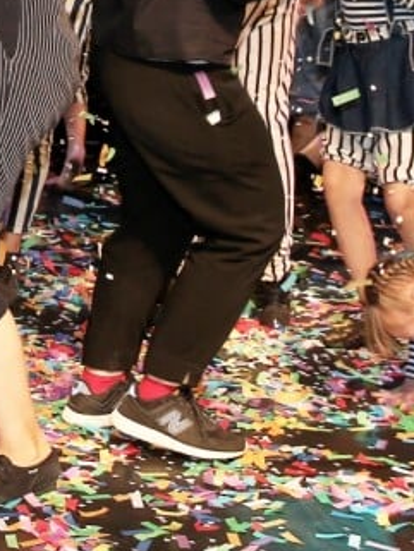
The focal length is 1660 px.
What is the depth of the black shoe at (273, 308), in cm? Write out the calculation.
Edge pixels: (271, 282), (271, 328)
Real size across the view ≈ 13.1 cm
Size in pixels = 328 − 282 = 46 px
Depth = focal length × real size / size in pixels = 1660 × 13.1 / 46 = 472.7 cm
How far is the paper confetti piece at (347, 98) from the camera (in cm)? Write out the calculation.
Edge pixels: (331, 103), (360, 93)
Real size across the view ≈ 8.1 cm
Size in pixels = √((360 − 331)² + (103 − 93)²) = 31 px
Depth = focal length × real size / size in pixels = 1660 × 8.1 / 31 = 433.7 cm
